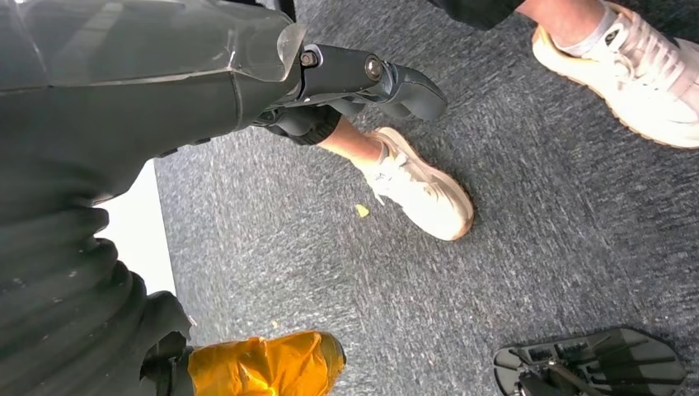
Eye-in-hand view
<question>Point [177, 172] — depth in millimeters?</question>
<answer>1107</answer>
<question>Find the grey carpet and give the pixel.</question>
<answer>[462, 272]</answer>
<question>Please determine how far apart point [509, 74] and point [269, 288] are. [millimeters]</question>
<answer>653</answer>
